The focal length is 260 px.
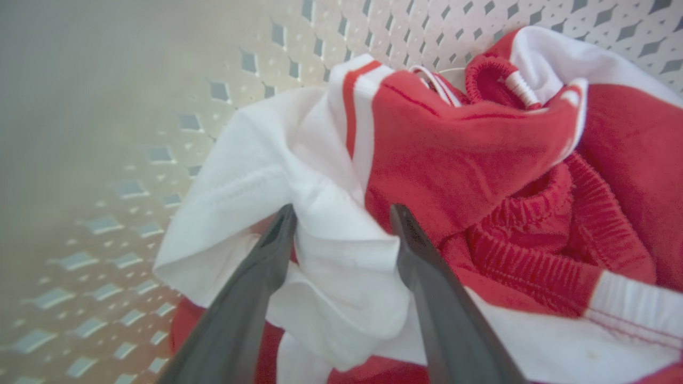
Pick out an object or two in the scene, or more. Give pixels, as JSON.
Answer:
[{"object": "clothing", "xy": [341, 255]}, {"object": "basket wall", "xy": [159, 107]}]

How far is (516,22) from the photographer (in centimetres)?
14.3

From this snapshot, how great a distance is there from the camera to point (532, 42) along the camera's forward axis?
14.1cm

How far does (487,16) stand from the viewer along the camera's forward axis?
0.466ft

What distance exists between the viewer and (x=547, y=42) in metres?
0.14

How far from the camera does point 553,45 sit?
0.14m

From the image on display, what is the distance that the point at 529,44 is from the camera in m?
0.14
